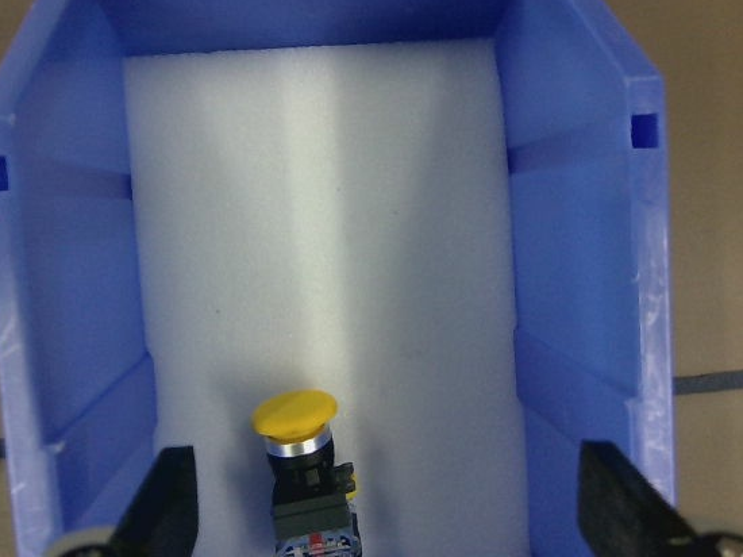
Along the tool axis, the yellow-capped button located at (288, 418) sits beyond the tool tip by 10.8 cm.
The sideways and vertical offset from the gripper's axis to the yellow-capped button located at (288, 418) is 3.3 cm to the left and 3.5 cm down.
